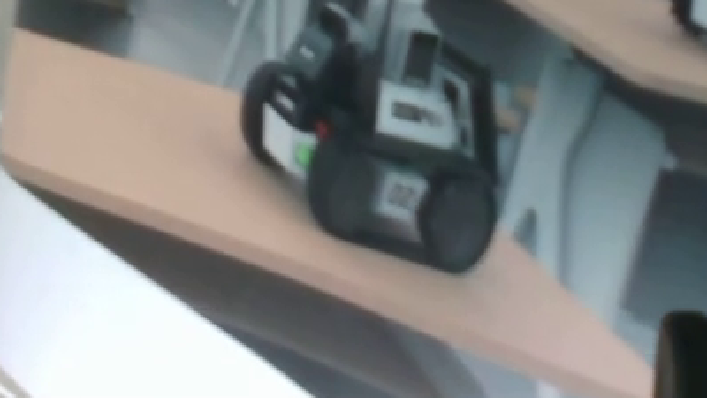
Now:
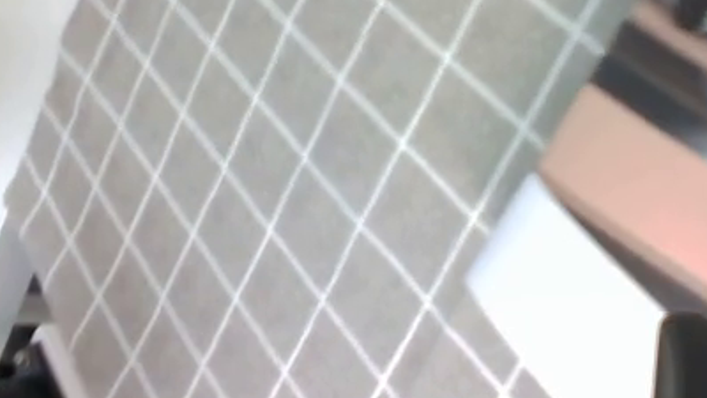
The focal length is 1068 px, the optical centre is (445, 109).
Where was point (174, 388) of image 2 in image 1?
out of view
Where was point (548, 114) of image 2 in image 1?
out of view
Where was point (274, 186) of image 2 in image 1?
out of view
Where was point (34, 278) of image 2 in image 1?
out of view
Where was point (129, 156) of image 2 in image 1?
out of view
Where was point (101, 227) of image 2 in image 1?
out of view
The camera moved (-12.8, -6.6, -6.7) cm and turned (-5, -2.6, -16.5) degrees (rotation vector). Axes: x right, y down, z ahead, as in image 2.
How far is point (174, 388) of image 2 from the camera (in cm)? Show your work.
Match in image 1: out of view, so can't triangulate
Estimated depth: about 49.3 cm
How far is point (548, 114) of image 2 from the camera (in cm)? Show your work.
Match in image 1: out of view, so can't triangulate
Estimated depth: about 35.0 cm
